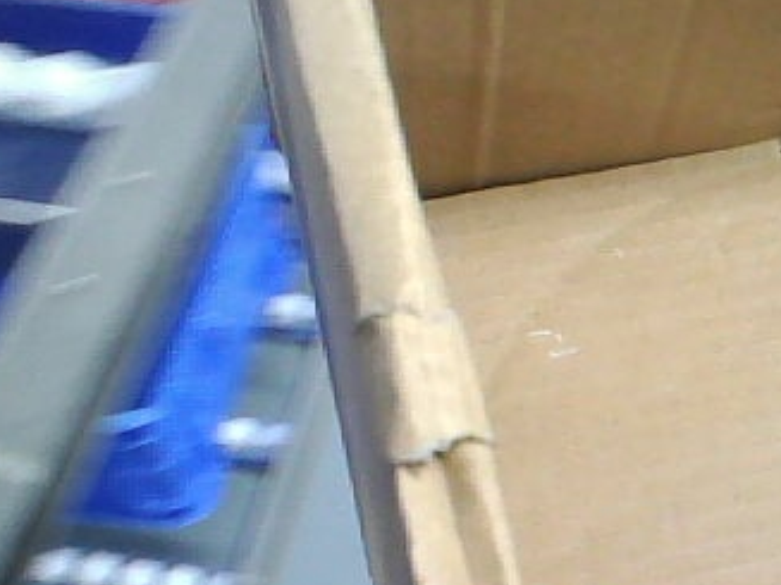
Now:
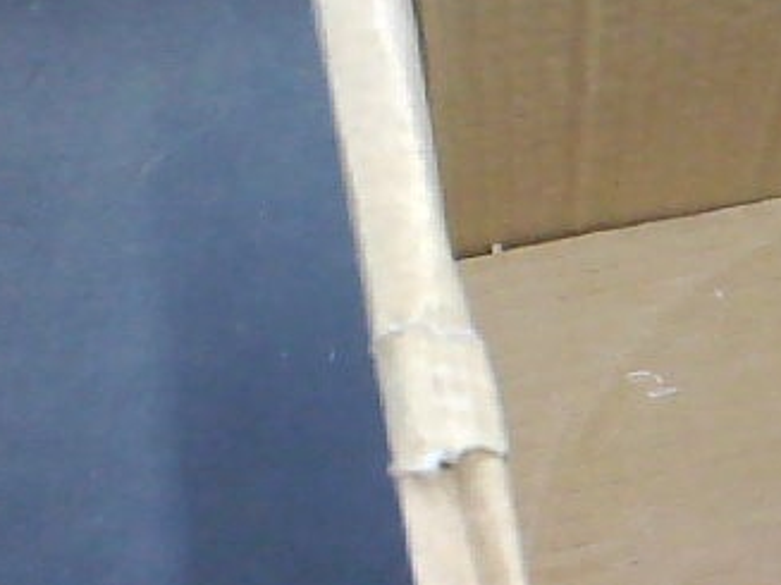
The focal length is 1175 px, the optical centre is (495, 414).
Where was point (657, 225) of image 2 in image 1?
[554, 181]
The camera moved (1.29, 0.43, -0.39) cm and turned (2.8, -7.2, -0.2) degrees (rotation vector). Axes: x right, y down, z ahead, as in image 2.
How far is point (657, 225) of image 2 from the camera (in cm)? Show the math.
Same point in image 1: (554, 181)
Lens distortion: small
Without the rotation = (554, 181) rotated by (-2.8, 7.2, 0.2) degrees = (703, 238)
Shift in x = 703 - 657 = 46 px
Pixels from centre = 703 - 495 = 208 px
Depth = (focal length * move right - pixels from centre * move ahead) / shift = (1175 * 1.29 - 208 * (-0.39)) / 46 = (1515.75 - (-81.12)) / 46 = 1596.87 / 46 = 34.7 cm
